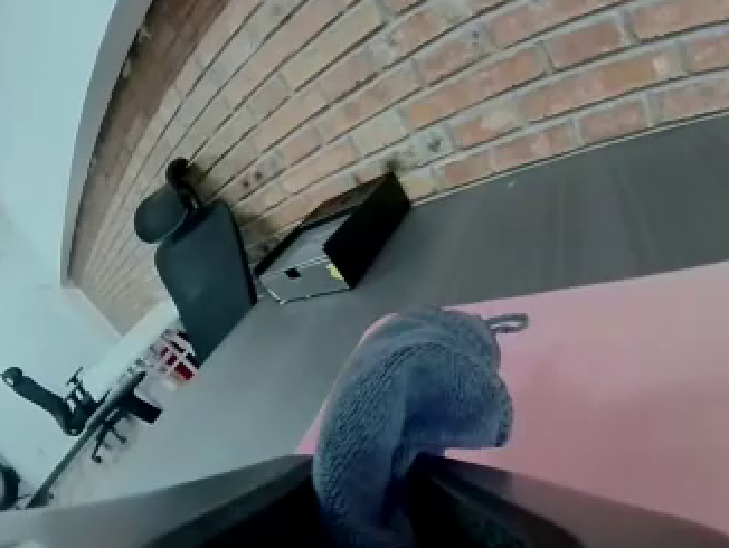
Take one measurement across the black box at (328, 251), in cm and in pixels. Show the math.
True size ≈ 30.7 cm
Opposite edges: (277, 299), (401, 186)
Size in the image = √((401 − 277)² + (299 − 186)²) = 168 px
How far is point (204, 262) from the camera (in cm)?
89.2
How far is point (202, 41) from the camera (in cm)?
59.6
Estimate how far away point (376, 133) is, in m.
0.589
